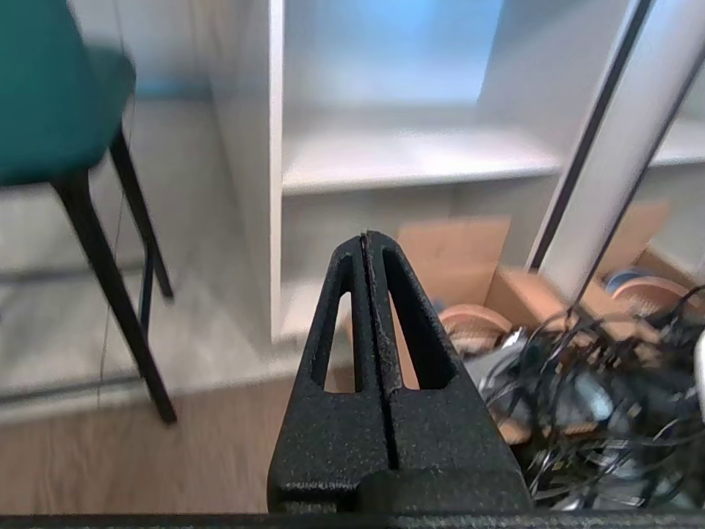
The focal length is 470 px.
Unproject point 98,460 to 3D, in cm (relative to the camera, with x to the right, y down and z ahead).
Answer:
(-47.3, 36.4, 84.9)

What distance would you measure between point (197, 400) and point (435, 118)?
2.619ft

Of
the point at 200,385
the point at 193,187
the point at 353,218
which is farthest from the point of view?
the point at 193,187

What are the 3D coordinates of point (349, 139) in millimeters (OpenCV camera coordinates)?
(-7, -246, 939)

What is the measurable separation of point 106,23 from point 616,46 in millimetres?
2126

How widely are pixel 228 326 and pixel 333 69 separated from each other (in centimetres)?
64.3

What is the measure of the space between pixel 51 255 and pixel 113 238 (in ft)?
0.560

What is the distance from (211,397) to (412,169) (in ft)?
2.031

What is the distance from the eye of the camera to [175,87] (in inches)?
91.10

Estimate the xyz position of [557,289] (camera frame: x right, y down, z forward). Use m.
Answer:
(0.438, 0.055, 1.045)

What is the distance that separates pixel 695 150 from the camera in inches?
43.06

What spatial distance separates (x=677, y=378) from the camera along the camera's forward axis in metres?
0.693

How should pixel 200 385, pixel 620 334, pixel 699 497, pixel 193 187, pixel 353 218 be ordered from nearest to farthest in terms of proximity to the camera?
pixel 699 497 → pixel 620 334 → pixel 200 385 → pixel 353 218 → pixel 193 187

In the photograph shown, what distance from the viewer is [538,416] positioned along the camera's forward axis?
0.629 meters

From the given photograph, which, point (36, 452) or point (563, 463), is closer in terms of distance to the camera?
point (563, 463)

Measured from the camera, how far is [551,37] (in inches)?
37.24

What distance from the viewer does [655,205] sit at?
110.4 cm

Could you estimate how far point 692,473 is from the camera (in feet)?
1.901

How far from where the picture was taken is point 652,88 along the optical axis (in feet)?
2.605

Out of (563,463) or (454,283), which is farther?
(454,283)

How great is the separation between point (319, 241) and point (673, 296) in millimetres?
823

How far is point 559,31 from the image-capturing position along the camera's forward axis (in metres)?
0.925

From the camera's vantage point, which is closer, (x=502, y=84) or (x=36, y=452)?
(x=36, y=452)
